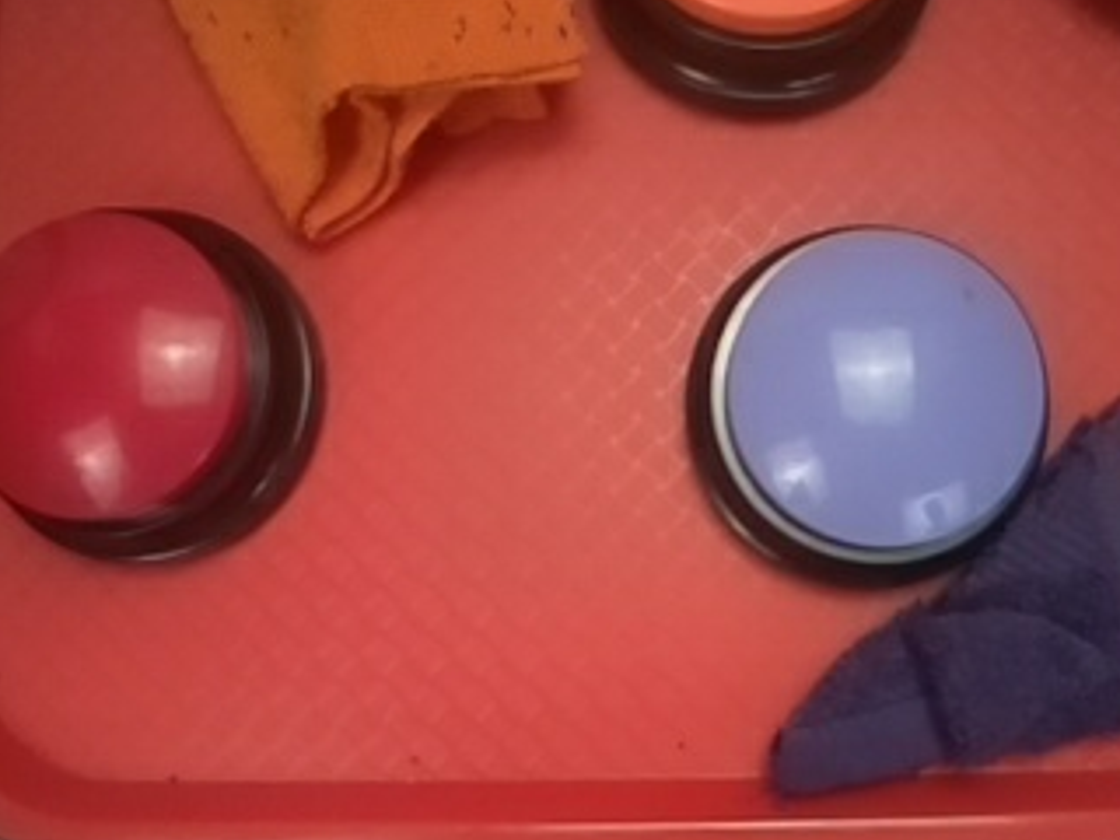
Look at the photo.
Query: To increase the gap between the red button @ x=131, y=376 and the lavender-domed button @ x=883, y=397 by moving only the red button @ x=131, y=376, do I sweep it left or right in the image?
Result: left
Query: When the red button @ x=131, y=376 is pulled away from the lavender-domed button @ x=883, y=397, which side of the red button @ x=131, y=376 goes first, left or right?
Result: left
